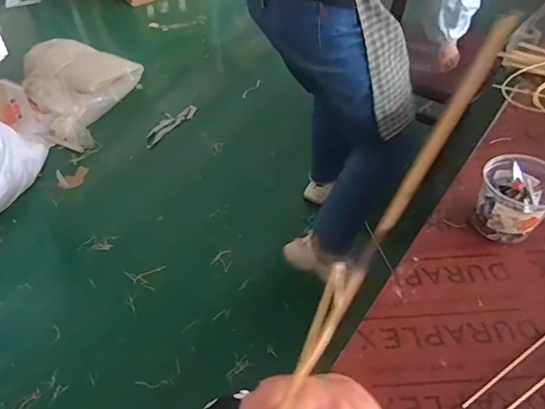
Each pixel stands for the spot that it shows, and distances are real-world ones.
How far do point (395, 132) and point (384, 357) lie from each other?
73.3 cm

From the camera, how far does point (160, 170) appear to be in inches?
76.57

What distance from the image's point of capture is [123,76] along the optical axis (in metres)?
2.085

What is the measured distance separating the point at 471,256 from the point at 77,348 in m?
1.128

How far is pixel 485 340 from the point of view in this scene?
0.706 m

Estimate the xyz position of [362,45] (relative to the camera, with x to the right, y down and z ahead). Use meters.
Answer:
(0.189, -0.346, 1.072)

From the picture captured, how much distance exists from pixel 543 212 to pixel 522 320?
0.550 feet

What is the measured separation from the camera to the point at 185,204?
74.10 inches

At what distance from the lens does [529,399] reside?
0.649 m

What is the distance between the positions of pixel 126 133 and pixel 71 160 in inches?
10.63

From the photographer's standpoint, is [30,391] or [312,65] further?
[30,391]

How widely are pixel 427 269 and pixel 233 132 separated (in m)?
1.377

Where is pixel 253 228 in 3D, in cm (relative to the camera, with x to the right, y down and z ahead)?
(-8.3, 9.6, 183.9)

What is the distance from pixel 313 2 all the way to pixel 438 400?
781mm

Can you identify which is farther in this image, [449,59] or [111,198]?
[111,198]

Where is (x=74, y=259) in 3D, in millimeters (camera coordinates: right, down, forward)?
(-772, 215, 1719)

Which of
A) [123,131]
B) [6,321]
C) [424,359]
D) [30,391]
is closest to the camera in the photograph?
[424,359]

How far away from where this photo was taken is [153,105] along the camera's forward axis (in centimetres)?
214.7

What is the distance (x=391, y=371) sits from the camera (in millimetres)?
667

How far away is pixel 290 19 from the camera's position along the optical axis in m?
1.070

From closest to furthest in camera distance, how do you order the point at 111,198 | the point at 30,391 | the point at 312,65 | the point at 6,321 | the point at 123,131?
the point at 312,65 < the point at 30,391 < the point at 6,321 < the point at 111,198 < the point at 123,131

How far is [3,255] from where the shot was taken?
158.2 centimetres

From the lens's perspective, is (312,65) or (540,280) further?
(312,65)
